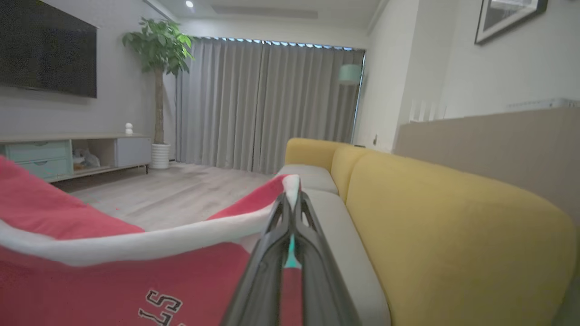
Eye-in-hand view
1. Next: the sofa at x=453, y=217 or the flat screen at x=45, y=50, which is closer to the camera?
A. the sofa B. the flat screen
A.
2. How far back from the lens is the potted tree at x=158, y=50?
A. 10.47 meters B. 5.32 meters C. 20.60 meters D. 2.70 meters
D.
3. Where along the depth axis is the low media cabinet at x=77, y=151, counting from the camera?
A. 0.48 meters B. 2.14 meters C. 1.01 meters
B.
